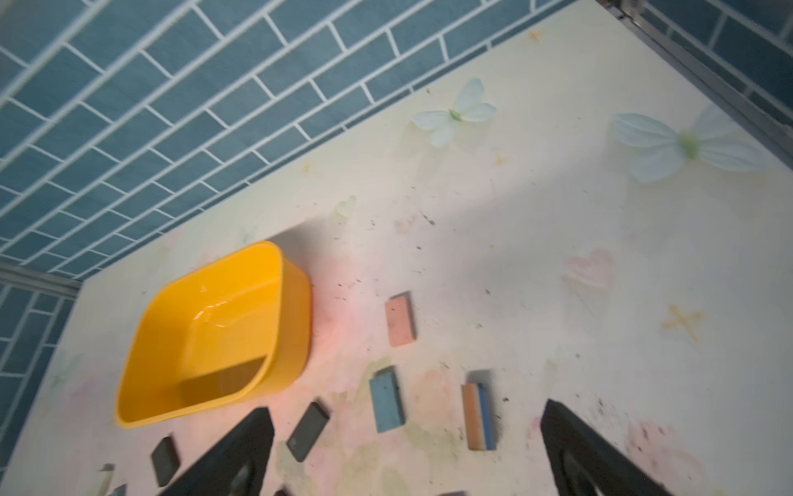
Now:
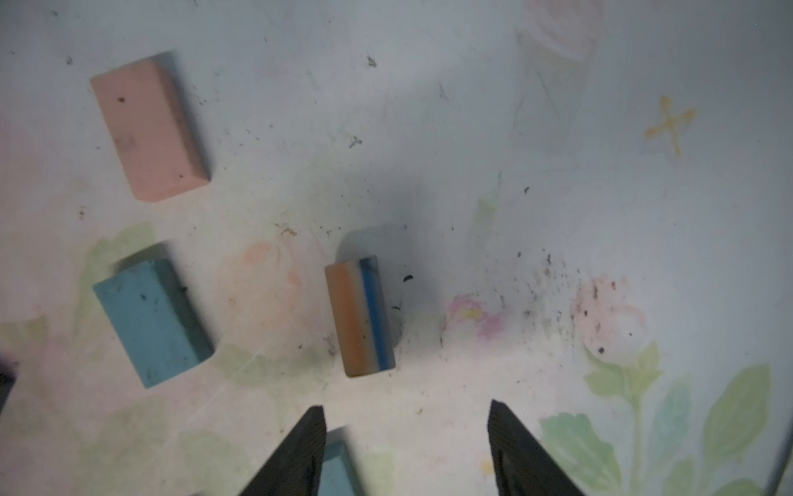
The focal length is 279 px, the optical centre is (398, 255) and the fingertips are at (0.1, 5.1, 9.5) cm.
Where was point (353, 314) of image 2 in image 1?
[473, 412]
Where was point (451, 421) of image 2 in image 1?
out of view
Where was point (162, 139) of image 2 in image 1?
[403, 323]
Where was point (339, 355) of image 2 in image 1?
[465, 439]
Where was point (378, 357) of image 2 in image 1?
[486, 441]
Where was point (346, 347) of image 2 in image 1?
[469, 432]
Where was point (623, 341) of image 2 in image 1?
[683, 482]
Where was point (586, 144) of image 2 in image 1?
[617, 331]
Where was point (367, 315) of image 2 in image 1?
[480, 414]
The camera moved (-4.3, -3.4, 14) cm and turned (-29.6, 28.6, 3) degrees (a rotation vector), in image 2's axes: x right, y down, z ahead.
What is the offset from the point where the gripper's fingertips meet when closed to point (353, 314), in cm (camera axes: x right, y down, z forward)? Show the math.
In image 1: (473, 412)
Lens distortion: small, but non-square pixels can throw off triangulation
Estimated depth ~ 11.3 cm
Right of the camera ~ -1.8 cm
Down from the camera ~ 2.2 cm
Offset = (right, down, depth) - fingertips = (-1.8, 2.2, 11.3) - (0.1, 5.1, 9.5) = (-1.9, -2.9, 1.8) cm
If I closed now, would that point be between the fingertips? no
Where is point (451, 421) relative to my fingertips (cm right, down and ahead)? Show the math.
In image 1: out of view, so can't triangulate
Estimated depth ~ 13.3 cm
Right of the camera ~ 2.5 cm
Down from the camera ~ 7.4 cm
Offset = (right, down, depth) - fingertips = (2.5, 7.4, 13.3) - (0.1, 5.1, 9.5) = (2.4, 2.3, 3.8) cm
If I closed now, would that point be between the fingertips? no
